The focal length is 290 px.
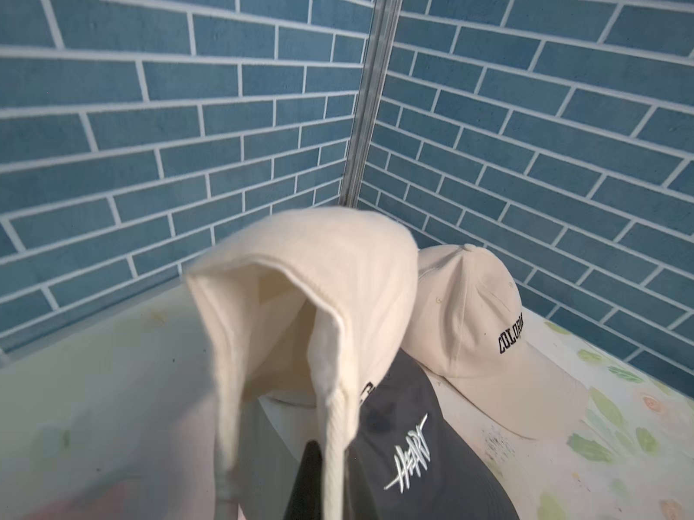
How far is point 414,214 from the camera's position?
2.185ft

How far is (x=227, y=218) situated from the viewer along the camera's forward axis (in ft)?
1.573

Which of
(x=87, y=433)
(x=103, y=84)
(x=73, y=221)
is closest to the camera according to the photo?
(x=87, y=433)

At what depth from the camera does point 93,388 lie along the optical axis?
0.898 feet

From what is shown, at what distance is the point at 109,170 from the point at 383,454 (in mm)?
388

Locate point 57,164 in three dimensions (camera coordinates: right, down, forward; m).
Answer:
(-0.285, -0.088, 0.271)

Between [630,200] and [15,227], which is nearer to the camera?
[15,227]

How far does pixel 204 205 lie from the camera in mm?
434

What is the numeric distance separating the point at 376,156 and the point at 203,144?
1.267ft

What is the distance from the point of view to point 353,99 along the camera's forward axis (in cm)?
60.5

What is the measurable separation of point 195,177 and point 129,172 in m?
0.085

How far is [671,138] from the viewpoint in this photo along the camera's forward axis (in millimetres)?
418

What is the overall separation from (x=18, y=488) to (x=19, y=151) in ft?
0.884

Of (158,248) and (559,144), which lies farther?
(559,144)

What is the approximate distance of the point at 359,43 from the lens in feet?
1.793

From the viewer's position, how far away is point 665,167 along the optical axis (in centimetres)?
42.8

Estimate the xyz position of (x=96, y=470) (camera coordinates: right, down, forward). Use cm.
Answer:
(-21.7, 17.0, 22.5)
